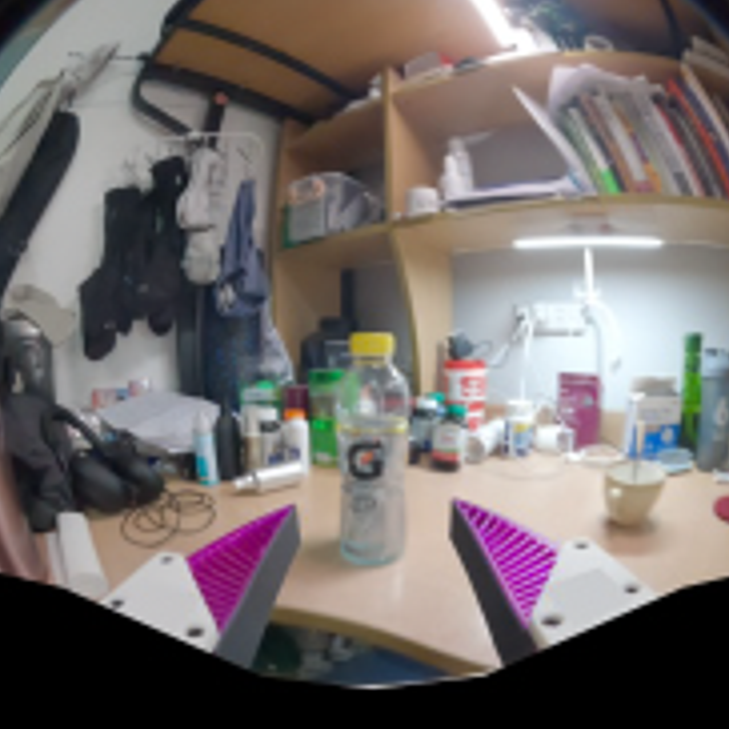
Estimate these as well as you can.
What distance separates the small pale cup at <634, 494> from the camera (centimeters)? around 29.2 centimeters
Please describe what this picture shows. A gripper with two magenta-ribbed fingers faces a clear plastic bottle on a cluttered wooden desk, with shelves of books above and clothing hanging on the wall to the left.
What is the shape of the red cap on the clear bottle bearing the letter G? The cap is yellow, not red; it is round.
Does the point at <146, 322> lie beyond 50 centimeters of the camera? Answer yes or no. yes
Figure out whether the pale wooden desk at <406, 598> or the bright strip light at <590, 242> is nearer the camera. the pale wooden desk
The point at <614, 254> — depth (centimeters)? around 69.9 centimeters
